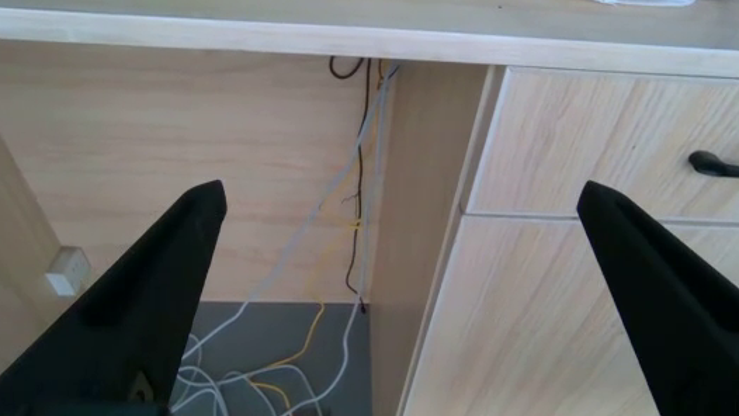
What depth would a depth sensor at the camera report for the drawer at (x=627, y=135)? -> 32.8 cm
What depth does the camera see the spot at (x=410, y=302) at? -> 56.9 cm
the spot at (x=302, y=294) or the spot at (x=52, y=377) nearer to camera -> The spot at (x=52, y=377)
Give me the depth of the spot at (x=90, y=312). -> 8.1 cm
Find how much deeper the spot at (x=254, y=304) is than the spot at (x=146, y=338) in this image. -> 110.4 cm
